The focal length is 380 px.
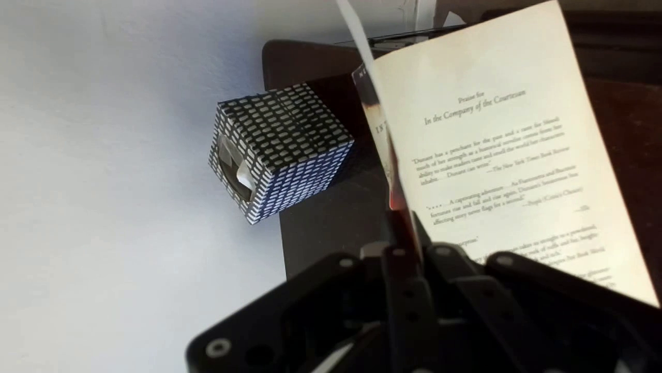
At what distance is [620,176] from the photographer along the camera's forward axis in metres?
0.287

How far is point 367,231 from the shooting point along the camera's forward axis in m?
0.534

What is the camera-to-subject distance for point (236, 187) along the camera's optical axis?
480 mm

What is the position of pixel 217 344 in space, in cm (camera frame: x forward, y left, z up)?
(8.6, 2.6, -3.5)

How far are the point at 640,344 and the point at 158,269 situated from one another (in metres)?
0.905

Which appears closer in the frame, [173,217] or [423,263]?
[423,263]

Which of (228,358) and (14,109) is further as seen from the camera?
(14,109)

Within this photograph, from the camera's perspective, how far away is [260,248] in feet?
3.458

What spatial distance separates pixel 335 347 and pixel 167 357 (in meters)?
1.022

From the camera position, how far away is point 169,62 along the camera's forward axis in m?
0.701

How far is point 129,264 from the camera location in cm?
79.6

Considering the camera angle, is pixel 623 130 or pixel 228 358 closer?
pixel 228 358

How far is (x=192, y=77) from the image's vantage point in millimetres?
743

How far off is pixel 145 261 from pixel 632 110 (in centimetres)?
85.7

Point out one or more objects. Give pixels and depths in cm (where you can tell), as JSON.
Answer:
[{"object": "cream printed page", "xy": [496, 150]}, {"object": "blue-and-white patterned tissue box", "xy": [289, 144], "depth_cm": 43.4}]

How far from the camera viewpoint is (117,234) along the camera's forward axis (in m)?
0.751

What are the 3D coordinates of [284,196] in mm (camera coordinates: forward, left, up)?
(481, 63, -9)

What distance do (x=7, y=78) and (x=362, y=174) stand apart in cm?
52.4
